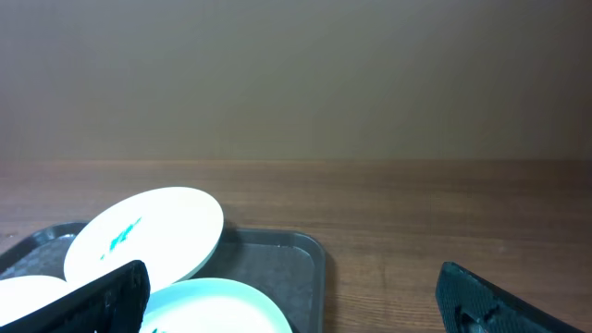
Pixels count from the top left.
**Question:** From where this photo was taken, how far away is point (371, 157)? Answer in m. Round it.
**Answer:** I'd estimate 0.62 metres.

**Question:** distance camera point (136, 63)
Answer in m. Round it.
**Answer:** 0.58 metres from the camera.

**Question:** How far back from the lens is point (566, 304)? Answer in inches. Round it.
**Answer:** Approximately 11 inches.

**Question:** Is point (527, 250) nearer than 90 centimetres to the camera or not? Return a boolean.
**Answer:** True

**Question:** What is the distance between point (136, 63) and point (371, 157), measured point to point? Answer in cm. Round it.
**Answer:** Approximately 50 centimetres.

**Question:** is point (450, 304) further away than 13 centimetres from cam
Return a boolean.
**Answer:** False

